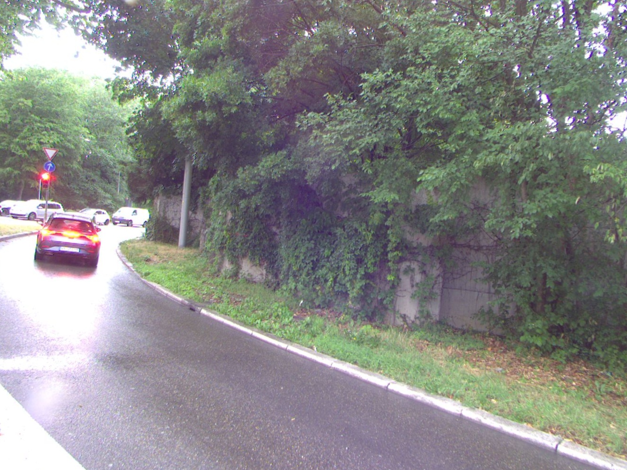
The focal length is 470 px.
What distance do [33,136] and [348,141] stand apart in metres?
57.0

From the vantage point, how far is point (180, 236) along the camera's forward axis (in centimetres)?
2493

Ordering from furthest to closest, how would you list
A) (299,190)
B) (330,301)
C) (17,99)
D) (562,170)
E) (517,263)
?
(17,99)
(299,190)
(330,301)
(517,263)
(562,170)

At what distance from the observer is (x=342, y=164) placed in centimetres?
777

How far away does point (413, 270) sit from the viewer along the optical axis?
9.41 meters

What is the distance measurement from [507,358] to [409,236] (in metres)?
3.01

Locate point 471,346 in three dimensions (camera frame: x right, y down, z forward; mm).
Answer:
(2621, 1781, 7735)

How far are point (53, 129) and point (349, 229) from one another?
185 feet

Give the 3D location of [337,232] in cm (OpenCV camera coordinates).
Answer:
(49, -4, 938)

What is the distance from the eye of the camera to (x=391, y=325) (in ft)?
30.6

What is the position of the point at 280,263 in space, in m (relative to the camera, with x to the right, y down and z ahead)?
(-0.85, 0.70, 11.89)

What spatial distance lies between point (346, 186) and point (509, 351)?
422cm

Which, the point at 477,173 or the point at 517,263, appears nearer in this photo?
the point at 477,173

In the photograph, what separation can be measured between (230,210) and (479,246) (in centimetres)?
712

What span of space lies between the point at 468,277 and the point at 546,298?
205 centimetres

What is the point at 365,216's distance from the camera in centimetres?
930

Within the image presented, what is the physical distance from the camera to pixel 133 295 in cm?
1078

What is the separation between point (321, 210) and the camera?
10.0 metres

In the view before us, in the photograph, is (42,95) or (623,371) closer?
(623,371)

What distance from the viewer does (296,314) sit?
9.39 meters

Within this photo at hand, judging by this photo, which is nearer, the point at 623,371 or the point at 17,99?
the point at 623,371

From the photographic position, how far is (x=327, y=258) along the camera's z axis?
32.7 ft

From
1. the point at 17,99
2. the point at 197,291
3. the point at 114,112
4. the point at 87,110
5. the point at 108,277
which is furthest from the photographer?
the point at 87,110
